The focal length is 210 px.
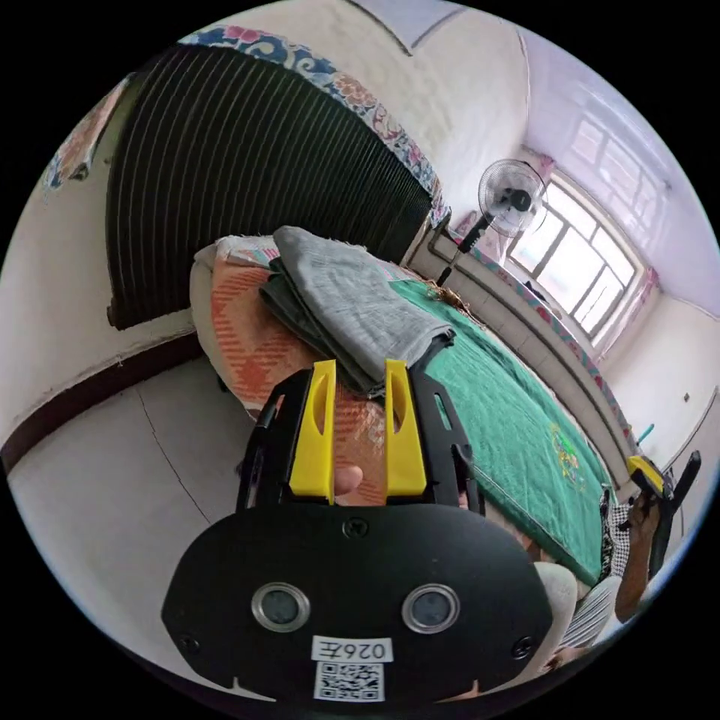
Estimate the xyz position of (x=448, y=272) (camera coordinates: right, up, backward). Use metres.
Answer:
(0.580, 0.628, -1.291)

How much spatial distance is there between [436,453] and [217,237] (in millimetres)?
515

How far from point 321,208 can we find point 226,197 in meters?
0.28

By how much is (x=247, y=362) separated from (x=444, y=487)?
28.4 cm

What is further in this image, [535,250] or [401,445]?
[535,250]

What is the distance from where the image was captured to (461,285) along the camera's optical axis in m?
1.52

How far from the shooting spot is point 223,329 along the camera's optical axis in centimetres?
27.0

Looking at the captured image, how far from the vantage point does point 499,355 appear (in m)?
0.73

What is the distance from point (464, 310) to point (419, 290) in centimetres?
24.3

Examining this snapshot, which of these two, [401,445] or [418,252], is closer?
[401,445]

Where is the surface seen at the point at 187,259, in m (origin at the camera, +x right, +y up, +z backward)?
(-0.359, 0.215, -0.309)

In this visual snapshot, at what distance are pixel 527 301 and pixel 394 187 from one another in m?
1.32

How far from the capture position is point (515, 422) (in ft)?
1.45

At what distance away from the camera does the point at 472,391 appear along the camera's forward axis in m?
0.44

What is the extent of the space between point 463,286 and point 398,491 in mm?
1787

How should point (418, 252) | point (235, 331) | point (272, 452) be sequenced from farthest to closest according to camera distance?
point (418, 252), point (235, 331), point (272, 452)

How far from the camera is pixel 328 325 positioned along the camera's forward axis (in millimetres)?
238

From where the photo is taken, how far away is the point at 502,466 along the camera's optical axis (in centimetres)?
30.4

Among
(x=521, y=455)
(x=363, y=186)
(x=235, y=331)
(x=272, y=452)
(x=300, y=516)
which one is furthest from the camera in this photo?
(x=363, y=186)

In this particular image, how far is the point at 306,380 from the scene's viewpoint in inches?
3.98

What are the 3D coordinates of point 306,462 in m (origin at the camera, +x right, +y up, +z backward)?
(-0.020, -0.034, -0.068)

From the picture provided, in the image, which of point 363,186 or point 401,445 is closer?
point 401,445

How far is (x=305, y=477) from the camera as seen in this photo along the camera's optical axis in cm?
6.4
